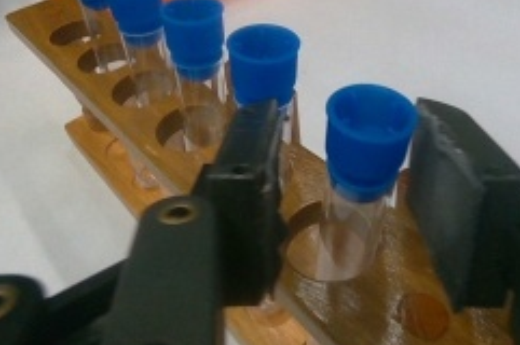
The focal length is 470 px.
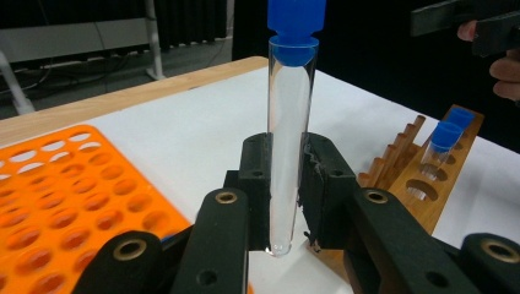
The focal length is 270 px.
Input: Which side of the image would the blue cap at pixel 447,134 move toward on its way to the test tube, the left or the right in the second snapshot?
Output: left
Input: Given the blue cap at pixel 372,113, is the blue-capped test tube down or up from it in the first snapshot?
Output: up
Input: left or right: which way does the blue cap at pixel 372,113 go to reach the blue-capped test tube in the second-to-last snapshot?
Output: left
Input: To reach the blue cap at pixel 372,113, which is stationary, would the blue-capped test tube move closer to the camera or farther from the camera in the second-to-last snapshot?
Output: closer
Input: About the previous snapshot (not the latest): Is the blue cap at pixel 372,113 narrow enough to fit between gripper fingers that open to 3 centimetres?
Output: yes
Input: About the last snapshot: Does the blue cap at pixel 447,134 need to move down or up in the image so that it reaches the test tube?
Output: up
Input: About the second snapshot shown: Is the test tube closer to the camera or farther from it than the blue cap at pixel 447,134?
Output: closer
